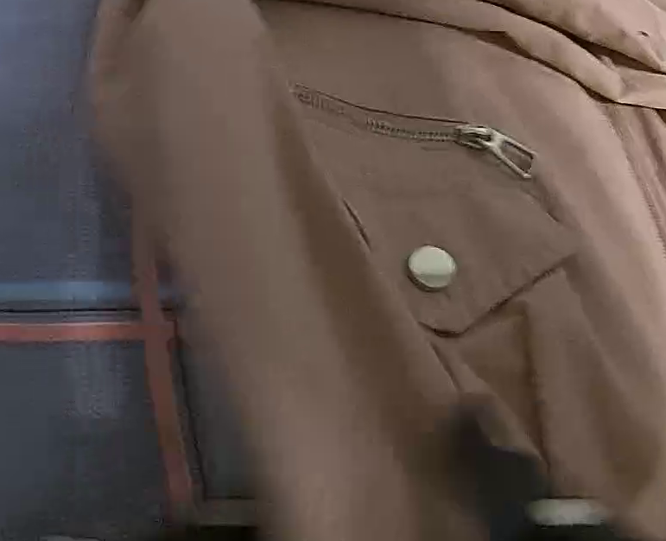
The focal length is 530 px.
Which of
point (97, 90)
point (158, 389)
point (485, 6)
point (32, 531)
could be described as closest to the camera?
point (32, 531)

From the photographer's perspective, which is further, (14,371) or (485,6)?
(485,6)

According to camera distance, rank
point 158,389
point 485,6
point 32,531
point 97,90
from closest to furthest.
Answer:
point 32,531 → point 158,389 → point 97,90 → point 485,6

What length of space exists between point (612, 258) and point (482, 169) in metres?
0.057

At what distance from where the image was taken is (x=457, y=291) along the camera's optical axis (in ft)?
0.492

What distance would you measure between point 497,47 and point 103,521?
22.2cm

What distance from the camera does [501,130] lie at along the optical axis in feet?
0.607

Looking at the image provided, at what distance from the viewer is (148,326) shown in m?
0.123

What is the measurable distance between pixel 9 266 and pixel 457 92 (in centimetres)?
15.7

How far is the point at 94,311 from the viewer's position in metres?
0.119

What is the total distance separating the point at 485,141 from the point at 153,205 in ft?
0.372

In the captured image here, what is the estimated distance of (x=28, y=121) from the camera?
0.447ft

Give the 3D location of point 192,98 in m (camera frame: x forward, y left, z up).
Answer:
(0.132, 0.037, 0.044)

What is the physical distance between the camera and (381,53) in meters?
0.187

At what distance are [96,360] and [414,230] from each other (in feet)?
0.314

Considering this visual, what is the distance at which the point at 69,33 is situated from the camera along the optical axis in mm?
158

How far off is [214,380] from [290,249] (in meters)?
0.036

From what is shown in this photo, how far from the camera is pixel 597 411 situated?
14.2cm

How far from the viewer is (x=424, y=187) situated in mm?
167

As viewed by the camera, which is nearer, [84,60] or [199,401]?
[199,401]

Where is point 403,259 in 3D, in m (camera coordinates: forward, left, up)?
(0.152, -0.020, 0.003)

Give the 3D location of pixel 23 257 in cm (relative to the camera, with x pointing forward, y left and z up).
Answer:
(11.8, 7.7, 0.3)
